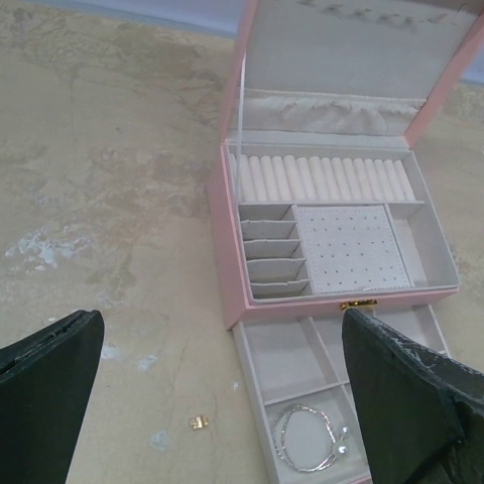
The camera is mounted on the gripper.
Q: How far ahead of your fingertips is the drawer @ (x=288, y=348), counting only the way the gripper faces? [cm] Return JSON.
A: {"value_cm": 13.9}
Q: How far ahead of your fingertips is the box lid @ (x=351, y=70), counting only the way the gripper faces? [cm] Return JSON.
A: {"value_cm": 32.2}
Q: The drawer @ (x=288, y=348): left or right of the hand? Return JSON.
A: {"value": "right"}
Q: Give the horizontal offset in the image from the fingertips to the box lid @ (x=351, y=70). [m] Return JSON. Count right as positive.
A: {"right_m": 0.112}
